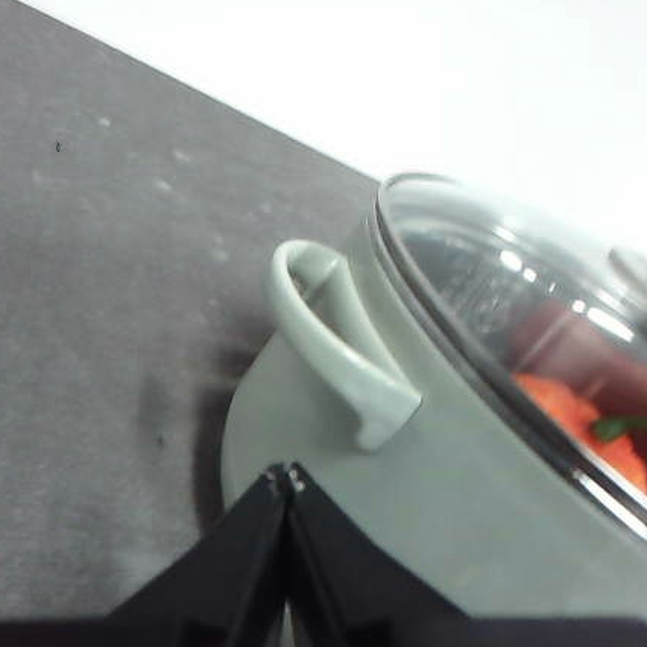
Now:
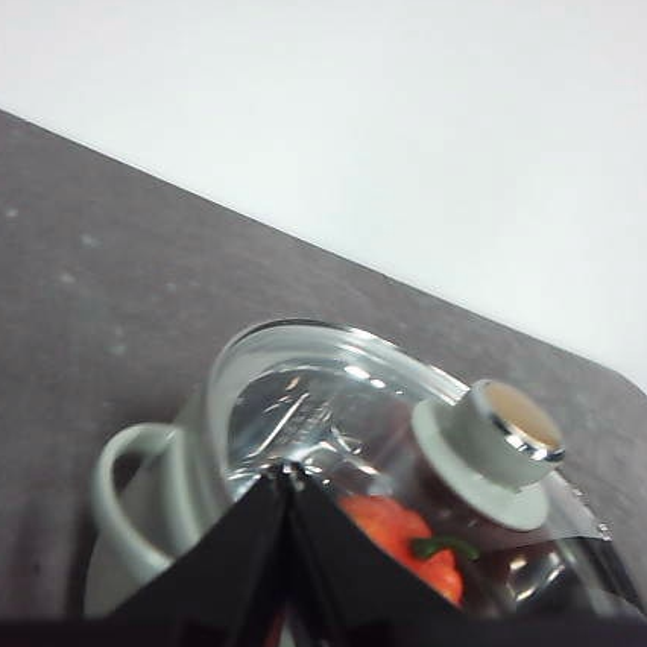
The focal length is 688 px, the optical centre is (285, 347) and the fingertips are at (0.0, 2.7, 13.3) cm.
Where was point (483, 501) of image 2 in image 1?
out of view
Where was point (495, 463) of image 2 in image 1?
out of view
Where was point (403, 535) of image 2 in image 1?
[579, 416]
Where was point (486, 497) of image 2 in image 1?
out of view
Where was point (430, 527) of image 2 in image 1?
[607, 410]
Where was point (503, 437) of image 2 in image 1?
out of view
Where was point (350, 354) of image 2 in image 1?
[500, 236]
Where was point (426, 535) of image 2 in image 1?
[601, 420]
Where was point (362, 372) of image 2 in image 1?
[513, 260]
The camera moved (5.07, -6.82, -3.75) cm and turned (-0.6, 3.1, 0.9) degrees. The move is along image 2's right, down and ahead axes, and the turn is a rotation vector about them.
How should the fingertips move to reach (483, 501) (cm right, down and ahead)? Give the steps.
In image 1: out of view, so can't triangulate
Depth by eye ≈ 26.9 cm
Right of the camera = (x - centre x) · depth / focal length = (483 - 285) · 26.9 / 688 = 7.7 cm
Down from the camera = (y - centre y) · depth / focal length = (501 - 347) · 26.9 / 688 = 6.0 cm
Offset = (right, down, depth) - fingertips = (7.7, 6.0, 26.9) - (0.0, 2.7, 13.3) = (7.7, 3.3, 13.6) cm
Is that point where the fingertips would close? no
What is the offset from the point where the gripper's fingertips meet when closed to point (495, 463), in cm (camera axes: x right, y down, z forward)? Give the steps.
In image 1: out of view, so can't triangulate
Depth by eye ≈ 27.2 cm
Right of the camera = (x - centre x) · depth / focal length = (495 - 285) · 27.2 / 688 = 8.3 cm
Down from the camera = (y - centre y) · depth / focal length = (463 - 347) · 27.2 / 688 = 4.6 cm
Offset = (right, down, depth) - fingertips = (8.3, 4.6, 27.2) - (0.0, 2.7, 13.3) = (8.3, 1.9, 13.9) cm
Is that point where the fingertips would close? no
